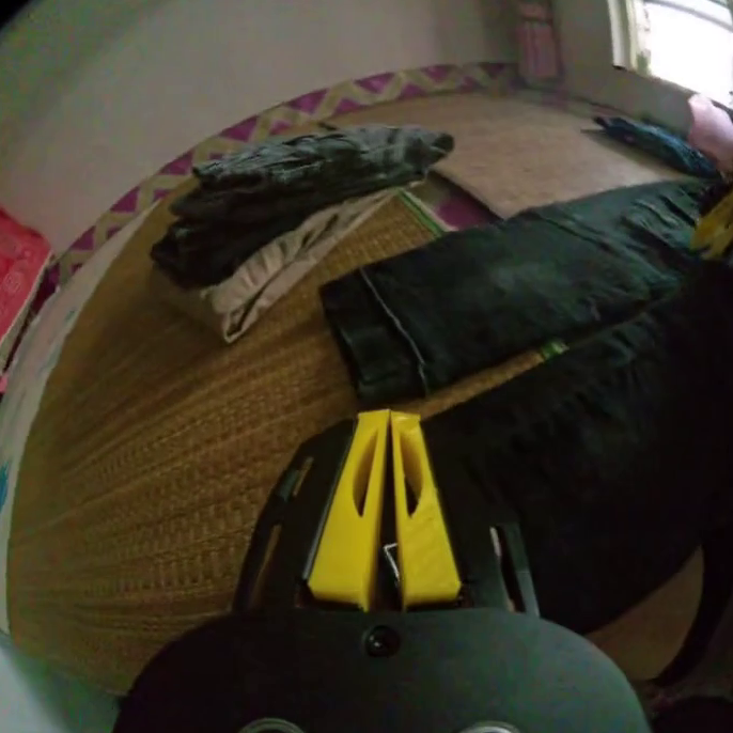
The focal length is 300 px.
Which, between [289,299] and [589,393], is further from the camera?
[289,299]

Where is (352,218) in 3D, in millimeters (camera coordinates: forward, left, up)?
(452, 26, 234)

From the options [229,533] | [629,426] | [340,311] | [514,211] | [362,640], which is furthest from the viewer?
[514,211]

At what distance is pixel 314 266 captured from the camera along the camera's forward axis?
0.418 meters

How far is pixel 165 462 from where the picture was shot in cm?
30.0

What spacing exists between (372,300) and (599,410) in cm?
24.3

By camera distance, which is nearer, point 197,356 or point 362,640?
point 362,640

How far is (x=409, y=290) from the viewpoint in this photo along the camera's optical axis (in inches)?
12.65

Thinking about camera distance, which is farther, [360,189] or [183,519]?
[360,189]

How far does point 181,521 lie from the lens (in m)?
0.249

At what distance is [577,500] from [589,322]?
18.1 centimetres

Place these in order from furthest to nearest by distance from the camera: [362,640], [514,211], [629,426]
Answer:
[514,211] > [629,426] > [362,640]

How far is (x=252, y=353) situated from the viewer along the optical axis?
351 mm

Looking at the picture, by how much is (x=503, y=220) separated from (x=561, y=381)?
11.23 inches

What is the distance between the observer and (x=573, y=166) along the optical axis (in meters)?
0.513

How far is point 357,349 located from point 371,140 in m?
0.350

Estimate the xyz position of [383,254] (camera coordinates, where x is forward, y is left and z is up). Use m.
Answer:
(0.395, -0.020, 0.151)

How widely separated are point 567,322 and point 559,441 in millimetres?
130

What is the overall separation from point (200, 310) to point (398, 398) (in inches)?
11.68

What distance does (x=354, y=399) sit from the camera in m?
0.271

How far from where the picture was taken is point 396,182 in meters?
0.480

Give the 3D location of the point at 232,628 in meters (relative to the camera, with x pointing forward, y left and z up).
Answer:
(0.042, 0.028, -0.050)

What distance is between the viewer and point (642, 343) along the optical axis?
8.43 inches
